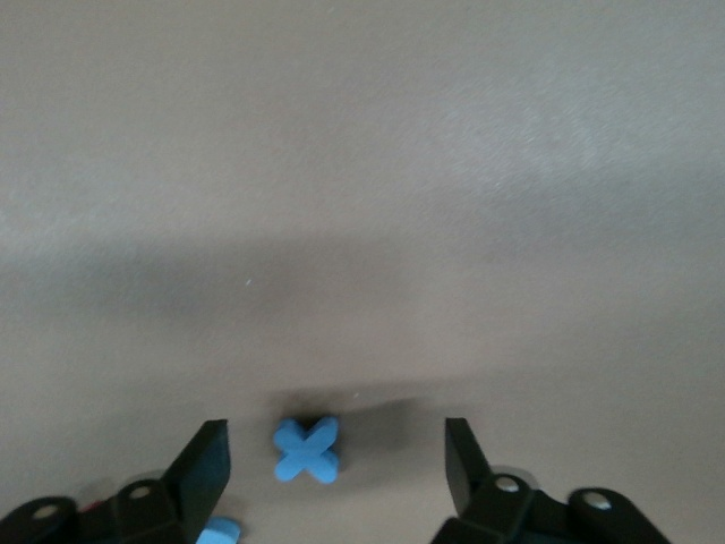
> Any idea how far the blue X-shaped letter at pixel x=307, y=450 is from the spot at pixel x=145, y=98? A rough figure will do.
approximately 6 in
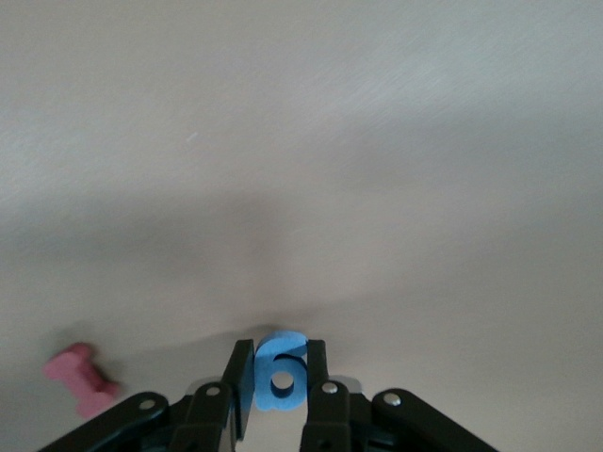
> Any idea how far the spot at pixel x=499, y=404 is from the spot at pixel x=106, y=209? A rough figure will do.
approximately 9 in
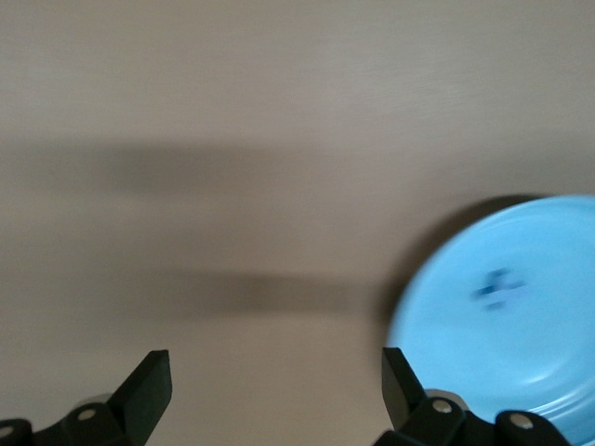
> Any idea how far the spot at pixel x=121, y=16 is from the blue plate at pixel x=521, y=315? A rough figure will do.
approximately 13 in
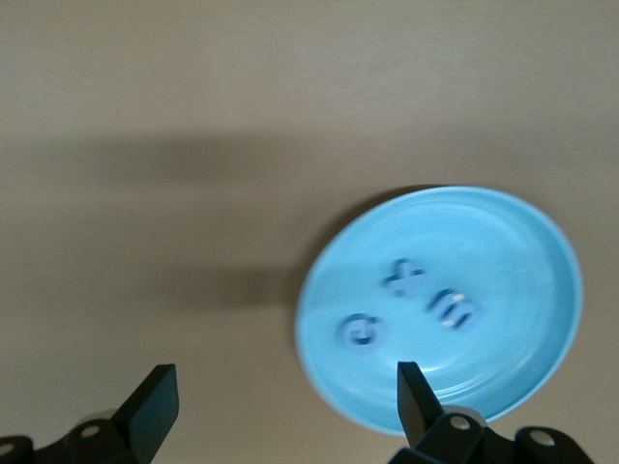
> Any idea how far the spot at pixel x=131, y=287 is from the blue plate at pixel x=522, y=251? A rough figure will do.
approximately 11 in
